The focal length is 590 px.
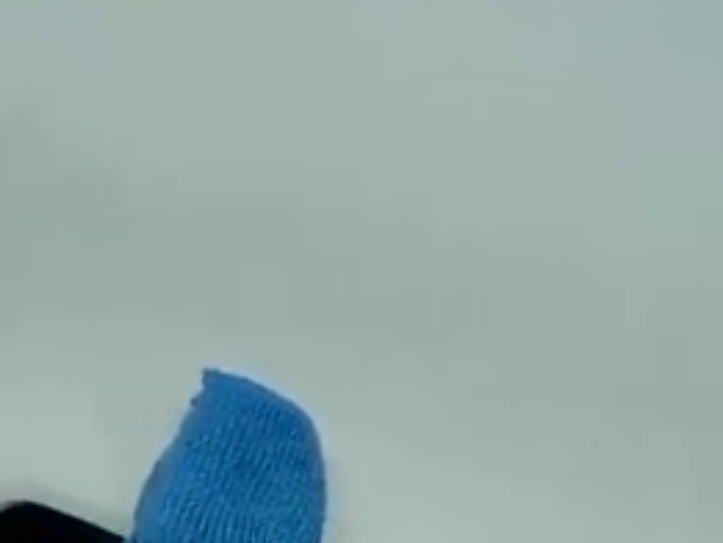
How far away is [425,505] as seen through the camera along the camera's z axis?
5.52 inches

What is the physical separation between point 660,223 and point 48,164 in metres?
0.227

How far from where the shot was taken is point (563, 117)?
22.7 centimetres

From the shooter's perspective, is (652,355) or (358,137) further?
(358,137)

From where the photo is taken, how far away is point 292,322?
163 millimetres

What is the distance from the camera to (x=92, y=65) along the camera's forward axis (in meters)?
0.220

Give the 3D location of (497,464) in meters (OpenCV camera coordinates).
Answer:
(0.038, 0.049, 0.148)

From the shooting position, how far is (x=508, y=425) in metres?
0.155

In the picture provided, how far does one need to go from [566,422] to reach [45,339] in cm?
15.4

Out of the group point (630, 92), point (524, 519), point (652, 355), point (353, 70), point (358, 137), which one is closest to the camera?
point (524, 519)

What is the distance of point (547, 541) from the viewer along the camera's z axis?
0.456 feet

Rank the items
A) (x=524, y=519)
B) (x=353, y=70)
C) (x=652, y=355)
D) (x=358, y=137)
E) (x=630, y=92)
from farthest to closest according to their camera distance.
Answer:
(x=630, y=92)
(x=353, y=70)
(x=358, y=137)
(x=652, y=355)
(x=524, y=519)

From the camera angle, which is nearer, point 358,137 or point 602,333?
point 602,333

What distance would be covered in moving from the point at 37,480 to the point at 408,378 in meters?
0.105

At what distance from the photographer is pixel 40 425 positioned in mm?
138

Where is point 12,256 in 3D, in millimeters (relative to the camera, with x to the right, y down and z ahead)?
(-112, -9, 167)

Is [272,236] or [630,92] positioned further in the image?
[630,92]

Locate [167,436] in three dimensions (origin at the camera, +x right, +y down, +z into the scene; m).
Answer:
(-0.050, 0.043, 0.141)

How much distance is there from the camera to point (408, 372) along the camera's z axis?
0.522ft

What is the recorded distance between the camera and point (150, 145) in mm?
195

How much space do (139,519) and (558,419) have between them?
11.5cm

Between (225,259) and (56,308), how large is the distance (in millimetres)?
54

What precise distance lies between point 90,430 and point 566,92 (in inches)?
8.90
